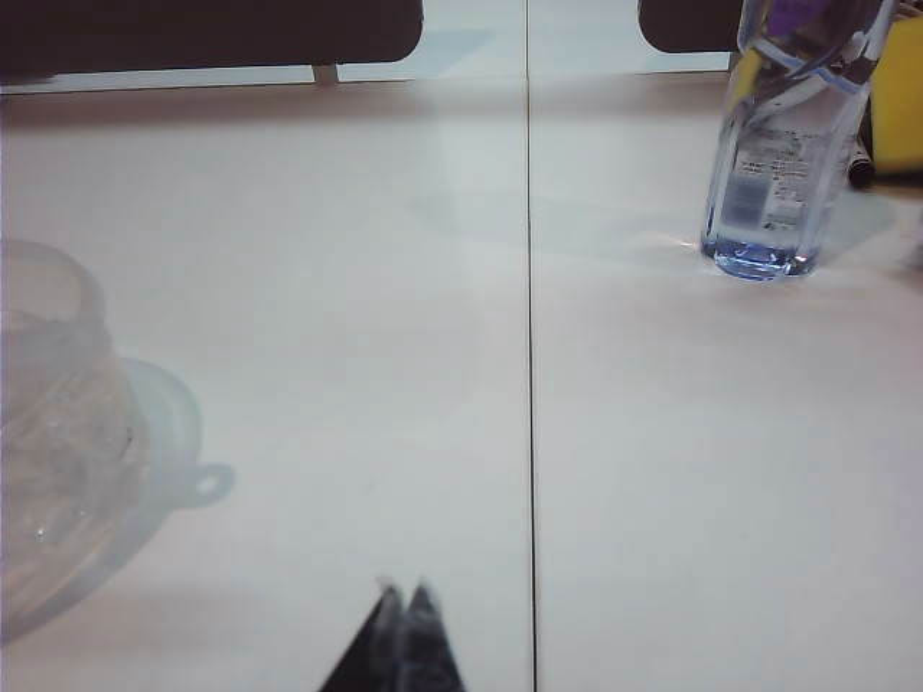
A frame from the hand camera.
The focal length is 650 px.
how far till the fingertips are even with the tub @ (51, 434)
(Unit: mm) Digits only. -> 107
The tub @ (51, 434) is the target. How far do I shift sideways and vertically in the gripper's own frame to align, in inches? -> left: 5.3, then down: 2.3
